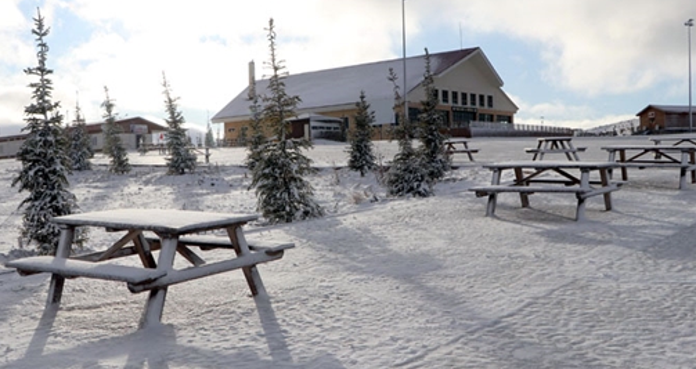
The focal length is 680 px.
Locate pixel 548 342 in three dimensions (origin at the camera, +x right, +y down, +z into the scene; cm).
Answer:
(122, 96, 414)

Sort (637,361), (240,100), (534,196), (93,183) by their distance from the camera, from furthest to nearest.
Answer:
(240,100) → (93,183) → (534,196) → (637,361)

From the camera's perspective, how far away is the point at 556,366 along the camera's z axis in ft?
12.2

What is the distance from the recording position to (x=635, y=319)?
461 centimetres

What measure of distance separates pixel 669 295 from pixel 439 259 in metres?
2.29

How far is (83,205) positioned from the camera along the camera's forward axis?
19517 mm

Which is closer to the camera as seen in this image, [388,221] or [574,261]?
[574,261]

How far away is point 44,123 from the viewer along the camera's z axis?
44.8 ft

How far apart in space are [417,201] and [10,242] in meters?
8.54

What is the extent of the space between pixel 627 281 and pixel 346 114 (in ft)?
168

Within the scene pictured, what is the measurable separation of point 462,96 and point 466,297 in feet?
183

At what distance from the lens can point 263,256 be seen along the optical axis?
5625 mm

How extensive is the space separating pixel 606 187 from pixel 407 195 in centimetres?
670

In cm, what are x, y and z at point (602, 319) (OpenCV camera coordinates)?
(172, 92, 461)

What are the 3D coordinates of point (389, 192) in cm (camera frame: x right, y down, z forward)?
(106, 21, 1731)

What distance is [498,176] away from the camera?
1068 centimetres

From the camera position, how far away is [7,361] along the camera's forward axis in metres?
4.35

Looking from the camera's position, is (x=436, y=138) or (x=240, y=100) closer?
(x=436, y=138)

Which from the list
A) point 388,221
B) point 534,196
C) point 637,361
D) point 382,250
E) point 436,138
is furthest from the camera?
point 436,138

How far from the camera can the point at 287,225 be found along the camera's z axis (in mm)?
10154

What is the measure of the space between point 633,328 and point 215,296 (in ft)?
10.7

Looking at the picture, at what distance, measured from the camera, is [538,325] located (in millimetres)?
4494

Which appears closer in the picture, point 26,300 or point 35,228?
point 26,300
